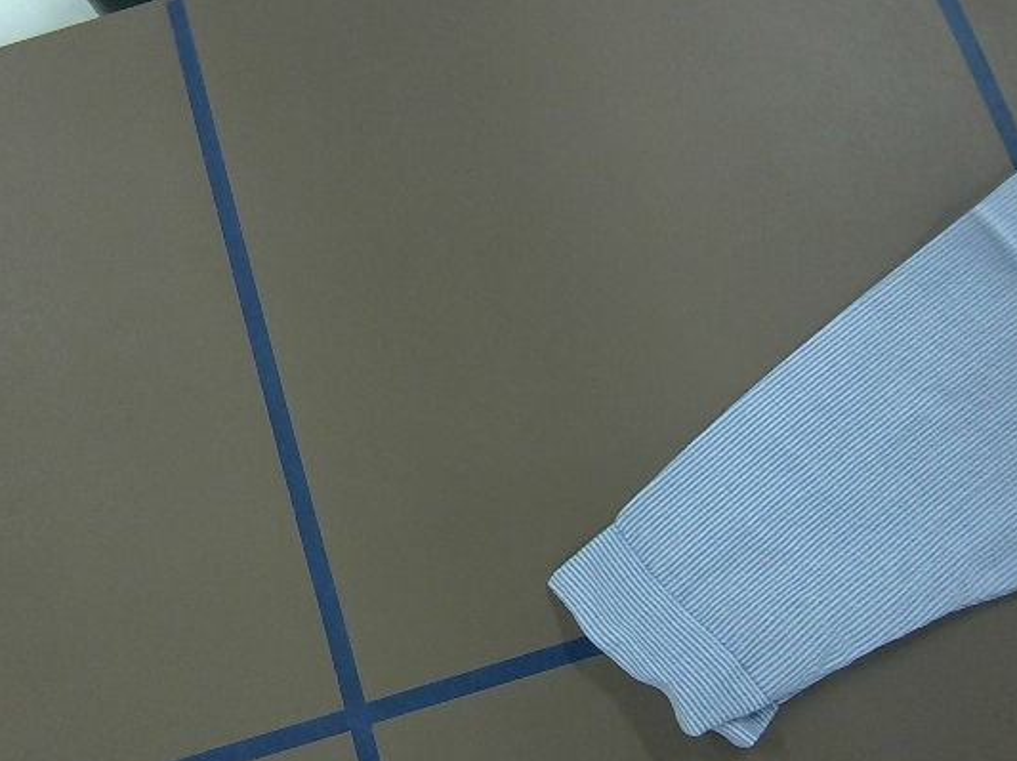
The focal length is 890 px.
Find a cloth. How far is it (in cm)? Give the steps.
Pixel: (901, 477)
Endpoints: (811, 339), (1010, 590)
Span in pixels = sqrt((1010 - 811)^2 + (590 - 339)^2) = 320 px
Actual span ≈ 14.9 cm
Depth = focal length * actual span / span in pixels = 890 * 14.9 / 320 = 41.4 cm
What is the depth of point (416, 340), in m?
0.452
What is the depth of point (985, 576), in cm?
41.6
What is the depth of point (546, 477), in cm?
43.7
